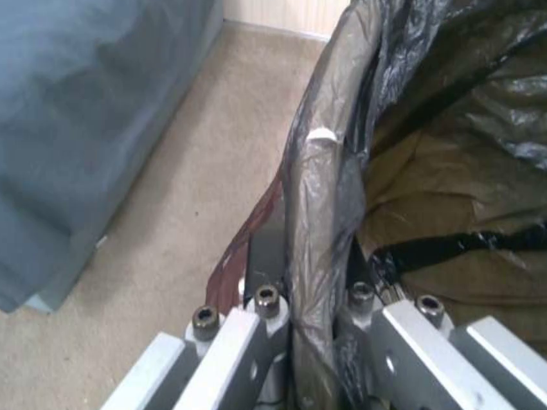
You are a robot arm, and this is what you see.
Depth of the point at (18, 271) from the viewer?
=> Roughly 14 inches.
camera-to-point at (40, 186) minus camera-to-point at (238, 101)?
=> Roughly -17 inches.
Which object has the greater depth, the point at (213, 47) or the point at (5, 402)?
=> The point at (213, 47).
